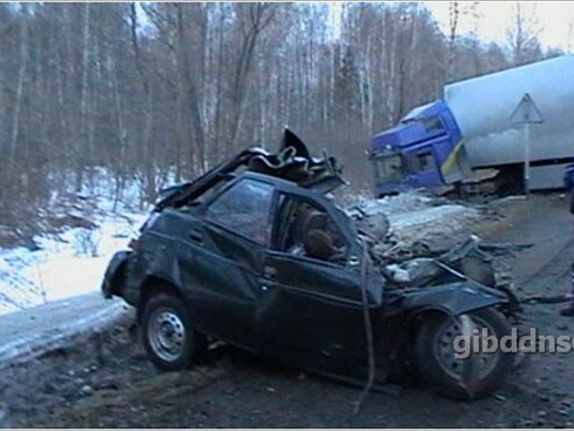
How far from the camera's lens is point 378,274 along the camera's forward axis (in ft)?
18.6

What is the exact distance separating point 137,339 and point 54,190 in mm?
7040

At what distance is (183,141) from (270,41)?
7755 mm

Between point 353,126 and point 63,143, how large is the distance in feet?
50.5

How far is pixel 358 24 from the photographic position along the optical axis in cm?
3799

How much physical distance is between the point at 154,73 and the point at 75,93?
2.44 metres

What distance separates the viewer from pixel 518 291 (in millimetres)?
8592

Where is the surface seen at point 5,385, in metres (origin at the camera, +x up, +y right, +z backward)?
(-1.14, -1.89, -5.92)

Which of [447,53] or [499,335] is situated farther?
[447,53]

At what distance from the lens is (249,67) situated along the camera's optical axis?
23.3 m

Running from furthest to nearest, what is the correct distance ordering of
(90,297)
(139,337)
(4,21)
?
(4,21), (90,297), (139,337)

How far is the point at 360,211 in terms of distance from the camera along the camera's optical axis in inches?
296

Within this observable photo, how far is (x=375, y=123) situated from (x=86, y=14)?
15696mm

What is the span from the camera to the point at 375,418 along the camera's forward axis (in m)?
5.13

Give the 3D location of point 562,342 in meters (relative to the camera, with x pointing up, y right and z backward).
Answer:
(-0.98, 2.14, -6.64)

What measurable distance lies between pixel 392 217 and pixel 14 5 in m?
8.34

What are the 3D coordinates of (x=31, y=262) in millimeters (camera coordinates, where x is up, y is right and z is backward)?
(-520, -2833, -9735)

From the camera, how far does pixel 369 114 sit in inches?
1386

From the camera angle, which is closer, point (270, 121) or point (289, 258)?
point (289, 258)

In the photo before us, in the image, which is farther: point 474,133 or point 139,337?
point 474,133

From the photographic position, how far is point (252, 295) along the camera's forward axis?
5882mm

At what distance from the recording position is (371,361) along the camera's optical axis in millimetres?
5538

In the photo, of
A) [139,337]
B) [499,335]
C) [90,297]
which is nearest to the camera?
[499,335]
